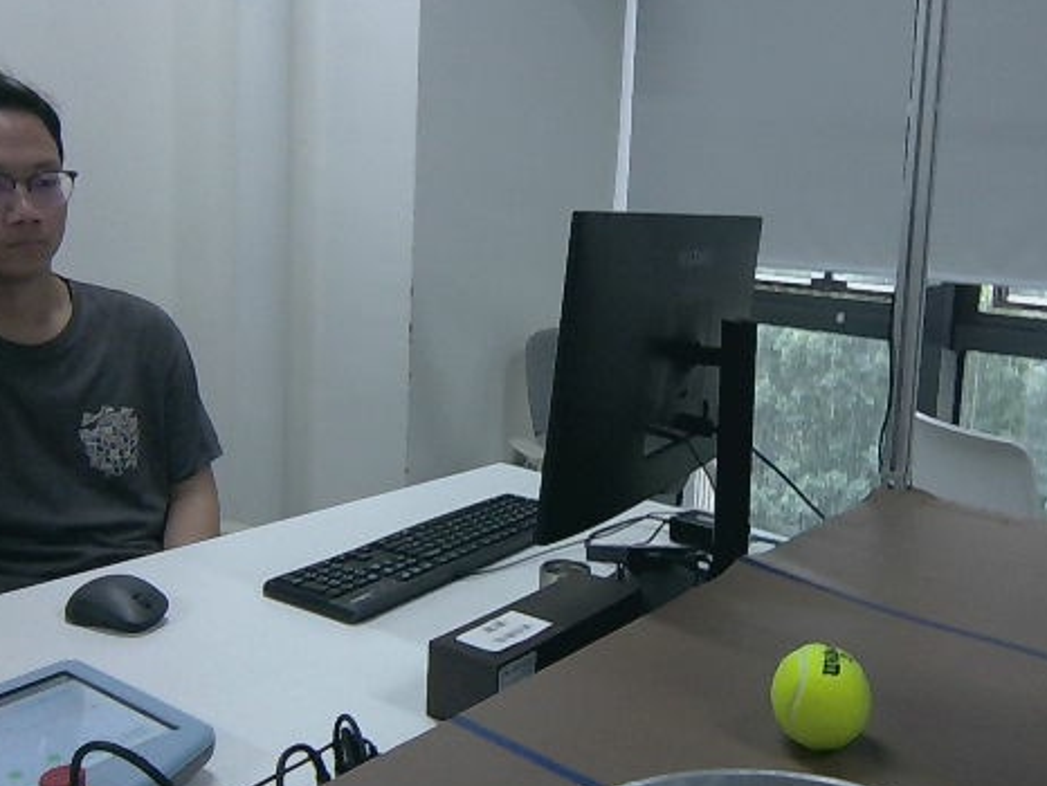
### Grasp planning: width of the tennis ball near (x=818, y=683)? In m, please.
Approximately 0.07 m

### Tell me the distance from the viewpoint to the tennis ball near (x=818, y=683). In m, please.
Approximately 0.69 m

